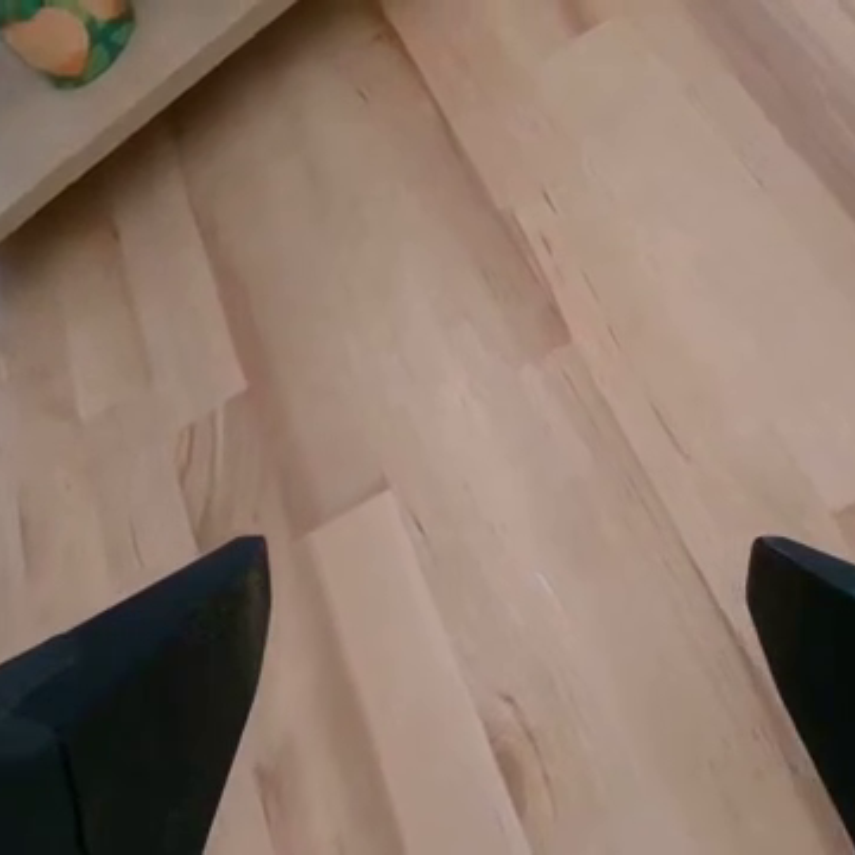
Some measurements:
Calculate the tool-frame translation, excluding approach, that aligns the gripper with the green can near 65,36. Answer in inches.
Left: 8.1 in, up: 4.3 in.
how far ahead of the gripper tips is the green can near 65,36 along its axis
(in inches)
13.4 in.
